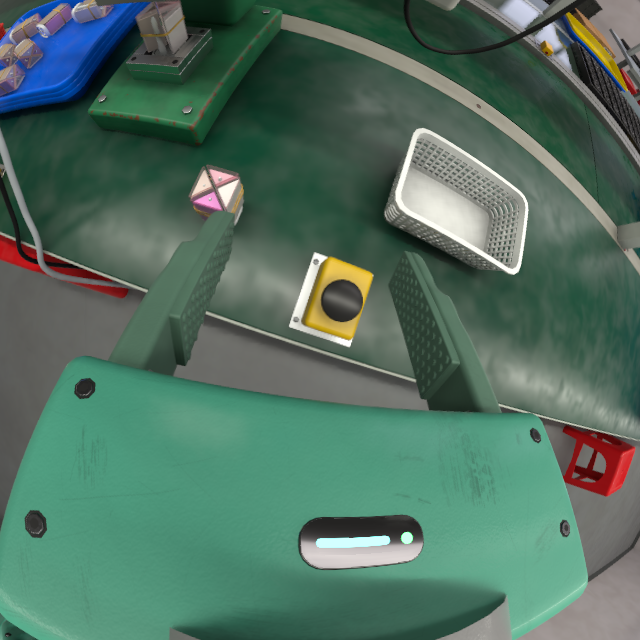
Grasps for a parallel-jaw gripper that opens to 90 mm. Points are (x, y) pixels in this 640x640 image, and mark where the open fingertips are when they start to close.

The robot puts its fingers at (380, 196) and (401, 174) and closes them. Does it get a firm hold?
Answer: No

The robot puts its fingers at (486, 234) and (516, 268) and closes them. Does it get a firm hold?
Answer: Yes

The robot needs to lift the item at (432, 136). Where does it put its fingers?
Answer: [[373, 179], [408, 190]]

